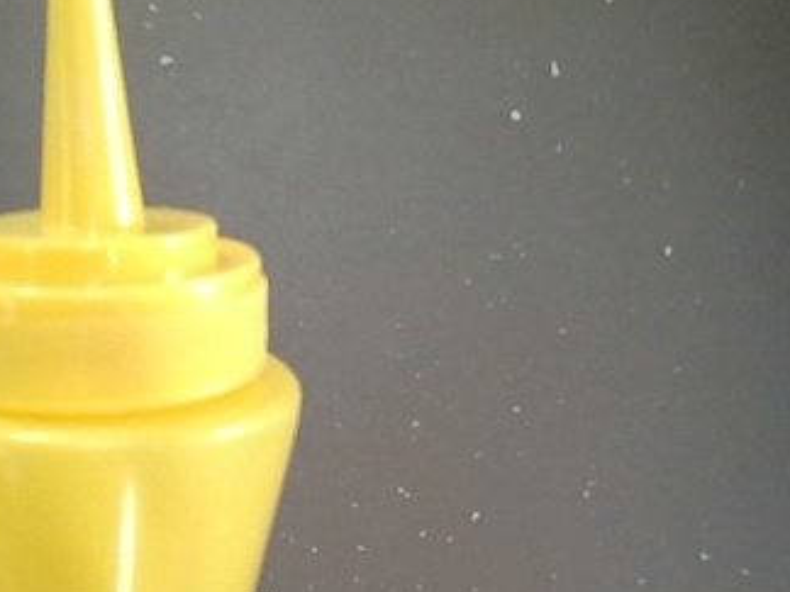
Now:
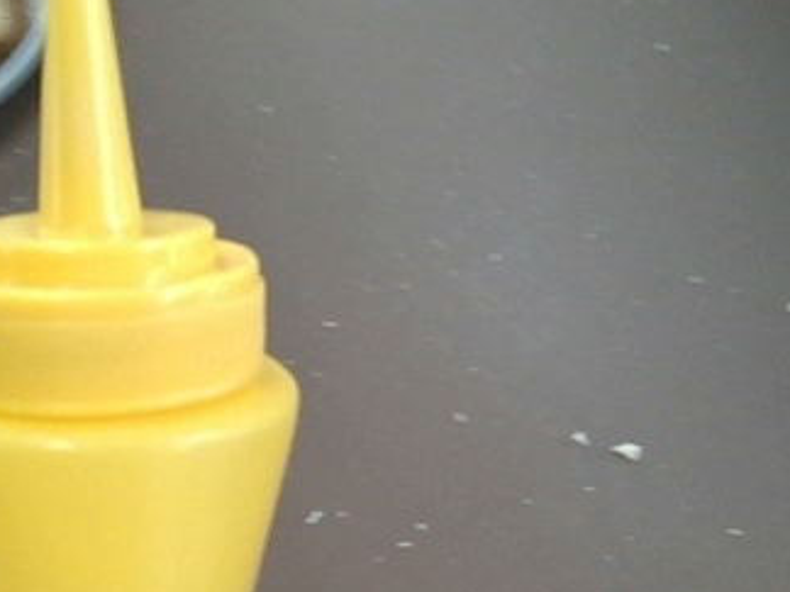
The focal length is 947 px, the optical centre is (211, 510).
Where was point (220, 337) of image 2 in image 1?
moved
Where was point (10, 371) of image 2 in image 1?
moved
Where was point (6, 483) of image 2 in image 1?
moved
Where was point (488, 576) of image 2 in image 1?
out of view
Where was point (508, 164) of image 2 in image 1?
[481, 386]
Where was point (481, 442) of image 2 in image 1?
out of view
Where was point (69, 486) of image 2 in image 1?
moved
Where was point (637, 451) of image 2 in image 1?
out of view
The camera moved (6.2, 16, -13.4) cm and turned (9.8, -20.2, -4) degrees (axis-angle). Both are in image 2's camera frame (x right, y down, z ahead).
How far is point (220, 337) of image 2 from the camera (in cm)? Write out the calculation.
Same point in image 1: it moved, so can't triangulate
Depth by eye ≈ 9.5 cm
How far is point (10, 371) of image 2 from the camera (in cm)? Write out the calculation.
Same point in image 1: it moved, so can't triangulate
Depth by eye ≈ 9.1 cm
